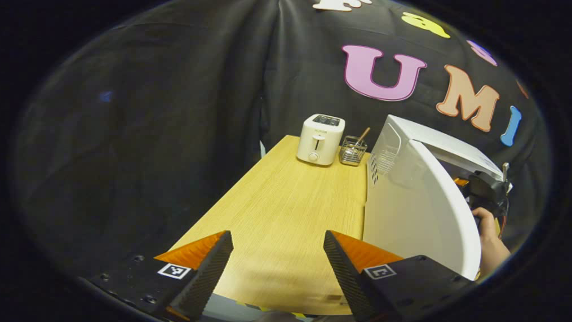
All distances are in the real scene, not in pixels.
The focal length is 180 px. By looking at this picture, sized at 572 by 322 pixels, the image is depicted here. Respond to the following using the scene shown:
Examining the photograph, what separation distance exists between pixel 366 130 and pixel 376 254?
61.7 cm

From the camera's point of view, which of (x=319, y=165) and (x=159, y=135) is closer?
(x=159, y=135)

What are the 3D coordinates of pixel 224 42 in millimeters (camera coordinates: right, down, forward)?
(-187, -432, 427)

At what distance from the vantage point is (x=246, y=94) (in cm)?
62.8

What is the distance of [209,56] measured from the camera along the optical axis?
41.1 cm

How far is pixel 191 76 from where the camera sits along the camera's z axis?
39.6 cm

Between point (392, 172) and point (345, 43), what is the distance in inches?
22.15

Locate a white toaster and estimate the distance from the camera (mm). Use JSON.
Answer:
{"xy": [319, 140], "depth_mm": 507}

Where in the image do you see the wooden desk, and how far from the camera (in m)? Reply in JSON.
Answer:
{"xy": [286, 206], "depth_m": 0.413}

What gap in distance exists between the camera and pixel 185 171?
497mm

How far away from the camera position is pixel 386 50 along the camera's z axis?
0.466 m

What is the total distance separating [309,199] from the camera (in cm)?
44.2

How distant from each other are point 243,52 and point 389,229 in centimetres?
70.3

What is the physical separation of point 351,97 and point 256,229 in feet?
2.034

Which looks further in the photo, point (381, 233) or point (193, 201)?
point (193, 201)

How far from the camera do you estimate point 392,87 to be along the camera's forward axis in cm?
54.1

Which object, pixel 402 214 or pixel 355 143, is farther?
pixel 355 143

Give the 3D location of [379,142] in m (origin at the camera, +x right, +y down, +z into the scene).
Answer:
(0.301, -0.069, 0.523)

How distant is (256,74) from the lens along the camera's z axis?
0.616 metres
